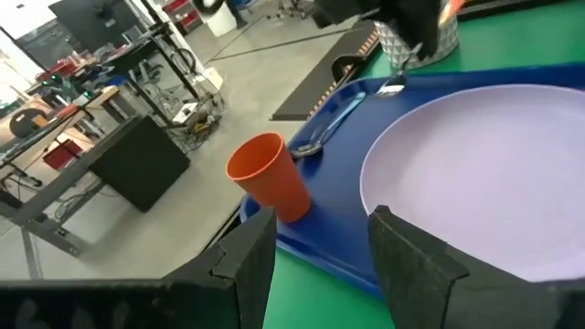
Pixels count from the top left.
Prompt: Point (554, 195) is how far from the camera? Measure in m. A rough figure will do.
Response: 0.27 m.

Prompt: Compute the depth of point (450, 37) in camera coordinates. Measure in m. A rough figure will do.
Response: 0.52 m.

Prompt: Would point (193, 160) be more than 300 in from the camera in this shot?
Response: No.

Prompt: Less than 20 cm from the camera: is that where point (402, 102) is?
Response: No.

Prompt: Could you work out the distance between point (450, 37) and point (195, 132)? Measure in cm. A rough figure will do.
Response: 326 cm.

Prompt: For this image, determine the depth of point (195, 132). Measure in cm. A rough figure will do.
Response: 344 cm.

